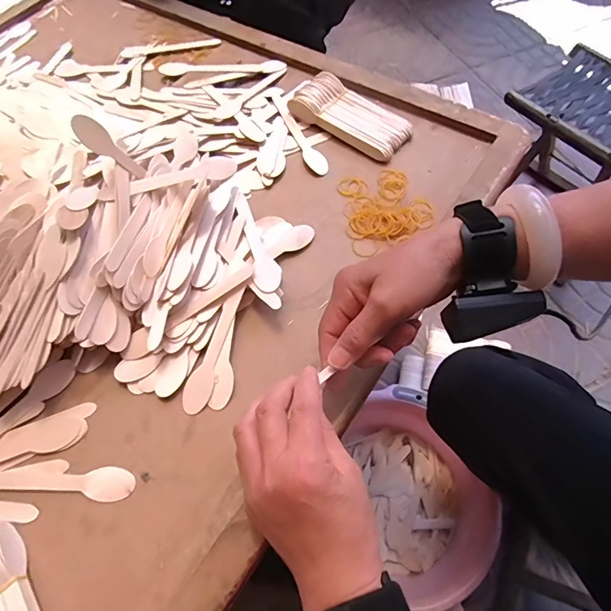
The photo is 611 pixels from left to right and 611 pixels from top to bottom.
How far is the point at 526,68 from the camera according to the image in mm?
1377

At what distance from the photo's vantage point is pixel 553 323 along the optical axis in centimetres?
89.1

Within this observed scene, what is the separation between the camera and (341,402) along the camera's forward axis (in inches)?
15.04

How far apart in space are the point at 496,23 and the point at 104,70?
4.582 feet

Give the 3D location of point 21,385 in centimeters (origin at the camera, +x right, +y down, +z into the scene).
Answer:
(-25.4, 7.1, 37.4)

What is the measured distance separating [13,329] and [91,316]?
7.0 centimetres

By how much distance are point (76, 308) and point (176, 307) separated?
90mm

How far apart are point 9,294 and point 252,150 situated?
0.33 meters

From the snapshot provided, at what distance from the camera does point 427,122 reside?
1.854 feet

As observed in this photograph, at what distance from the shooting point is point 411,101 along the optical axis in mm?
575

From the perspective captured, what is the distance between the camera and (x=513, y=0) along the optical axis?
1522 mm

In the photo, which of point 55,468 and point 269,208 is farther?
point 269,208

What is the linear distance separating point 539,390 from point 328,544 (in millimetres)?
305

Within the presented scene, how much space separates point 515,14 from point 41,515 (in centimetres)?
196.2

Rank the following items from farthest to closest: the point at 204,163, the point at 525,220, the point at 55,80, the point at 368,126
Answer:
the point at 55,80
the point at 368,126
the point at 204,163
the point at 525,220

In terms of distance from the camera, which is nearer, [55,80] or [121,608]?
[121,608]

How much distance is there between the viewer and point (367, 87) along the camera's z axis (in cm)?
59.3

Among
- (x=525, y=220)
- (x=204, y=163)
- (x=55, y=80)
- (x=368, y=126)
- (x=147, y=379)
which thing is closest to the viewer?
(x=525, y=220)

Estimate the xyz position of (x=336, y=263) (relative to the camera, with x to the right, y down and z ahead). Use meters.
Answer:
(0.035, -0.047, 0.472)

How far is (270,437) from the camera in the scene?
0.28 m

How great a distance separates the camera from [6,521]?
0.36 meters

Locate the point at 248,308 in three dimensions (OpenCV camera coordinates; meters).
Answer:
(-0.061, 0.003, 0.445)

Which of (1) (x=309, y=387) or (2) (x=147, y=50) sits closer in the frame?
(1) (x=309, y=387)
